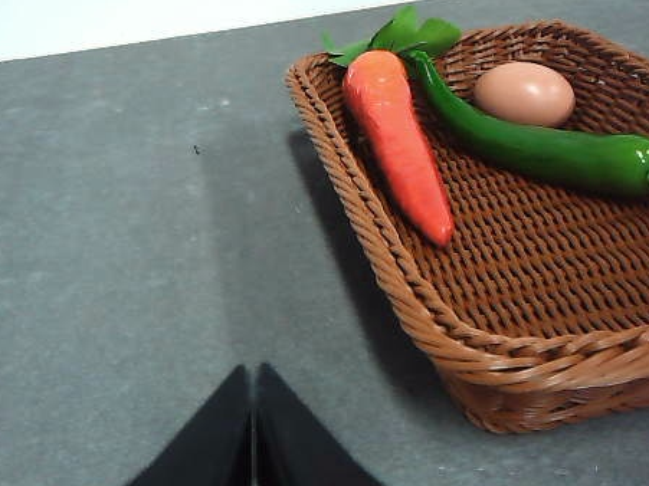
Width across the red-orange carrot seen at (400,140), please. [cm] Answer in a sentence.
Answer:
From the image, the width of the red-orange carrot seen at (400,140) is estimated at 2.9 cm.
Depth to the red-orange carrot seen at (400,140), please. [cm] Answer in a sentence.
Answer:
The red-orange carrot seen at (400,140) lies at roughly 35.5 cm from the camera.
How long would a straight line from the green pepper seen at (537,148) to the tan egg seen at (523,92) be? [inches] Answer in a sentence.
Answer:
A string stretched from the green pepper seen at (537,148) to the tan egg seen at (523,92) would measure 2.0 in.
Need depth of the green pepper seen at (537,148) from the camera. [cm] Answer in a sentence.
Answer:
The green pepper seen at (537,148) lies at roughly 35.9 cm from the camera.
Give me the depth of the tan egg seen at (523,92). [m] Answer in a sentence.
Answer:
The range from the camera to the tan egg seen at (523,92) is 0.394 m.
